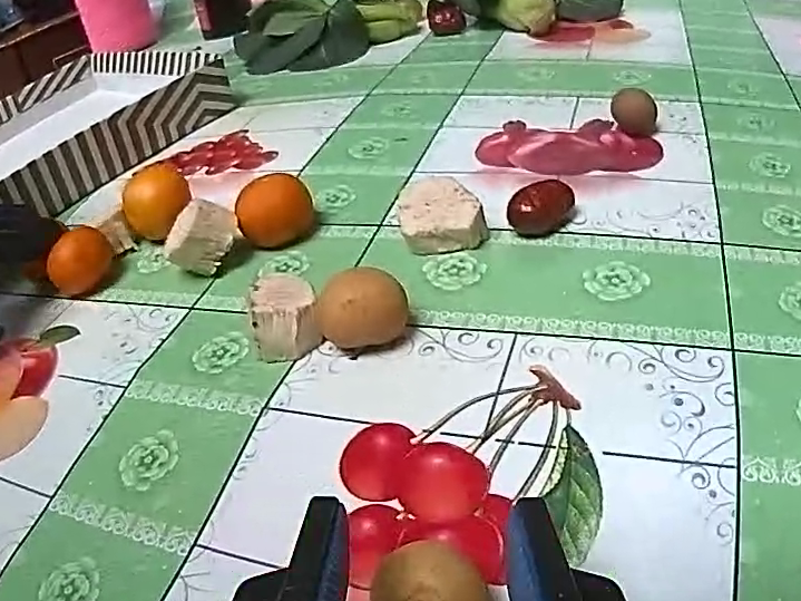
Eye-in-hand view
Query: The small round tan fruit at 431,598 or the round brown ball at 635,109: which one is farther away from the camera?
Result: The round brown ball
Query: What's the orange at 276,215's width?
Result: 1.3 inches
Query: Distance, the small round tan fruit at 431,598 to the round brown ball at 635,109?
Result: 10.0 inches
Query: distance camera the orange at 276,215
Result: 10.7 inches
